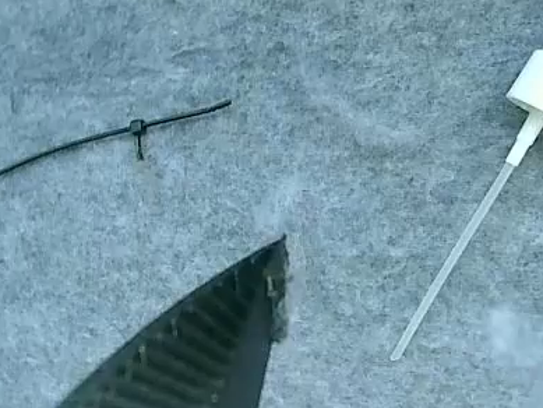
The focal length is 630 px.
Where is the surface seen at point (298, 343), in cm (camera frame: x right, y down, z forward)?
(1.0, 5.0, 22.8)

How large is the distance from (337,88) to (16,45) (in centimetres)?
11.4

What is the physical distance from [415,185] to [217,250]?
0.240 ft

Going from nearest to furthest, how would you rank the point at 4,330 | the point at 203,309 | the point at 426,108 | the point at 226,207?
the point at 203,309 → the point at 426,108 → the point at 226,207 → the point at 4,330

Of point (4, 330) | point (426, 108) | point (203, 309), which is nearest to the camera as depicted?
point (203, 309)

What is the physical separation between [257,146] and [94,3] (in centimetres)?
7.4

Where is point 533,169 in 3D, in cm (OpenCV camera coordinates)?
(8.5, -1.1, 19.9)

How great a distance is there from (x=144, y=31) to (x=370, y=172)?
90 mm

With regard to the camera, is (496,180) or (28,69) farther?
(28,69)

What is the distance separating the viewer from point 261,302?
0.125 meters

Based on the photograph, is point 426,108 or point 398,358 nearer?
point 426,108

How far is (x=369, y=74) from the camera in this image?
0.203 m

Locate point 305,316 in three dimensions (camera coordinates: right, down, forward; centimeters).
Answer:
(1.2, 4.0, 22.5)

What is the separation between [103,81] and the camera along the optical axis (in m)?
0.220

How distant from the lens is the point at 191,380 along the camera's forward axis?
99 mm

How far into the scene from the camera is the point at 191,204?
224 millimetres

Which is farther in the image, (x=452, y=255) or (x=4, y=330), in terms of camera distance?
(x=4, y=330)

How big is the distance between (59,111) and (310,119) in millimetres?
90

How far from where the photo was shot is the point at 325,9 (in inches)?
7.90

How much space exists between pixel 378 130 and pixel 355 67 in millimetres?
22

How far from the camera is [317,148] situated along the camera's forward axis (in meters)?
0.211

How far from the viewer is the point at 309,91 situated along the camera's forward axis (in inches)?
8.16

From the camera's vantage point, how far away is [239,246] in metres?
0.224
